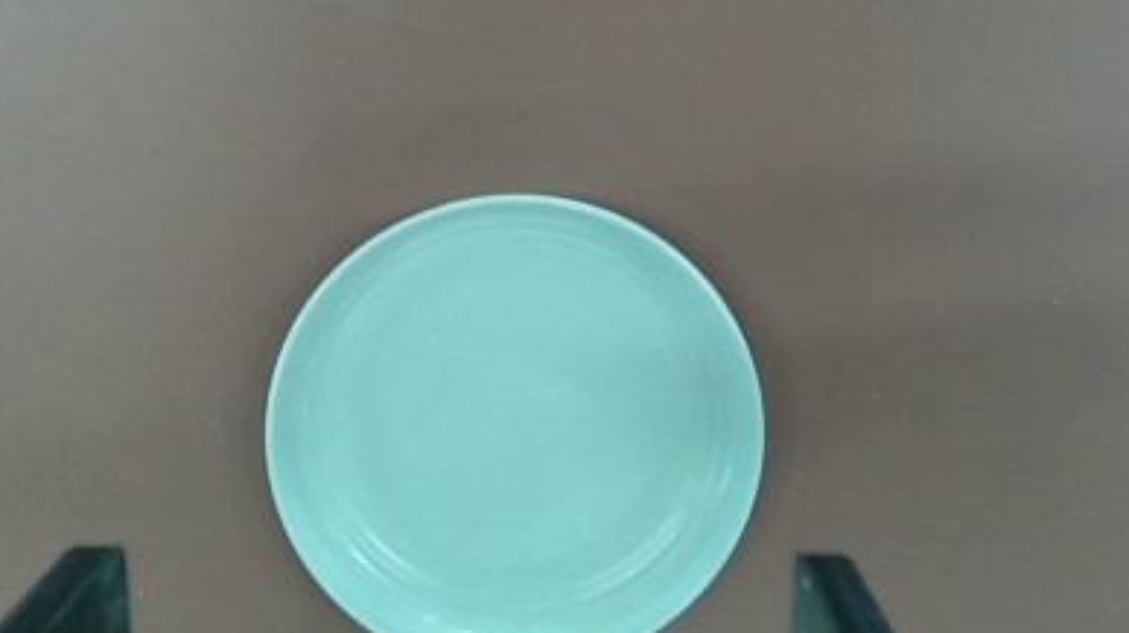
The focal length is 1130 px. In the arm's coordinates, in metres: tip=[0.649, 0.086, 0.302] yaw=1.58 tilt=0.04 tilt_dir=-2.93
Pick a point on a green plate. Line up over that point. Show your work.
Green plate: pixel (517, 433)
Going straight down, the gripper lands at: (519, 256)
Offset right in the image ~ -0.002 m
Offset up in the image ~ -0.075 m
Image right, in the arm's axes = (cos(yaw), sin(yaw)) = (cos(1.58), sin(1.58)) = (-0.009, 1.000)
Image up, in the arm's axes = (-sin(yaw), cos(yaw)) = (-1.000, -0.009)
Move = offset right * image right + offset up * image up = -0.002 * (-0.009, 1.000) + (-0.075) * (-1.000, -0.009) = (0.075, -0.001) m
Goal = tip + move = (0.649, 0.086) + (0.075, -0.001) = (0.724, 0.085) m
Length of the move = sqrt(0.075**2 + (-0.001)**2) = 0.075 m
Lined up already (within 0.02 m)? 0.075 >= 0.02, so no
